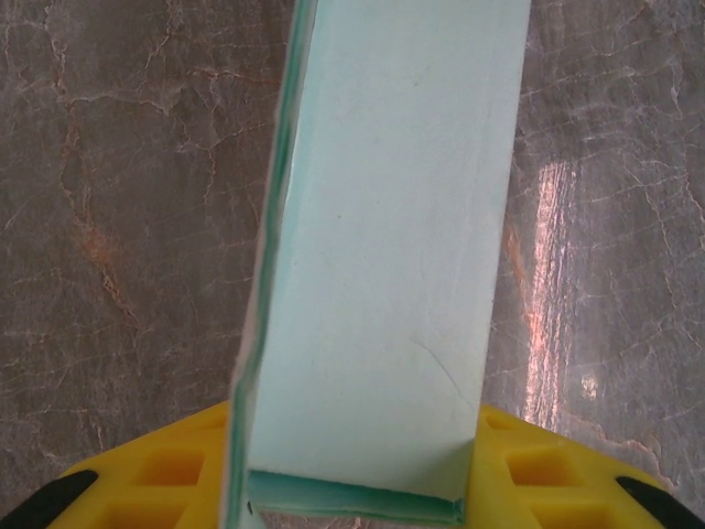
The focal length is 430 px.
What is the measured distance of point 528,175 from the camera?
0.182 meters

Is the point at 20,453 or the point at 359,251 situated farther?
the point at 20,453

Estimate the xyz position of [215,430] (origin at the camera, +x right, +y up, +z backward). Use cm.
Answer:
(-2.4, -3.0, -7.8)

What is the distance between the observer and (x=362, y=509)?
71 mm

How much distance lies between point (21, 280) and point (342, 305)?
160 mm

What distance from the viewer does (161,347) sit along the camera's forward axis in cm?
16.9

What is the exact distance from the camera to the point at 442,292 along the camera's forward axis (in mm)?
73

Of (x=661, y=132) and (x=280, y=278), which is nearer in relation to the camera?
(x=280, y=278)

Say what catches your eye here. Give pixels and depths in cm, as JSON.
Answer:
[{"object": "box", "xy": [386, 243], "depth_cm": 7.3}]

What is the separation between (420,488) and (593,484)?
25 millimetres

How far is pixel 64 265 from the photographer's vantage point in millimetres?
170

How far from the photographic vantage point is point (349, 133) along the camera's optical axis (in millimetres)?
74

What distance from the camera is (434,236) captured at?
74mm

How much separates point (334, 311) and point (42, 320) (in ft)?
0.499

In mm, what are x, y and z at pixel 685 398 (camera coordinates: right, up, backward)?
(139, -55, -176)

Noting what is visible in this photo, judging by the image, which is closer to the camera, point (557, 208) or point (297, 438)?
point (297, 438)

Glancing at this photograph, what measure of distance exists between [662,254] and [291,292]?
0.591 ft

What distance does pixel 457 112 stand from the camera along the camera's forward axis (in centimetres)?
7.6
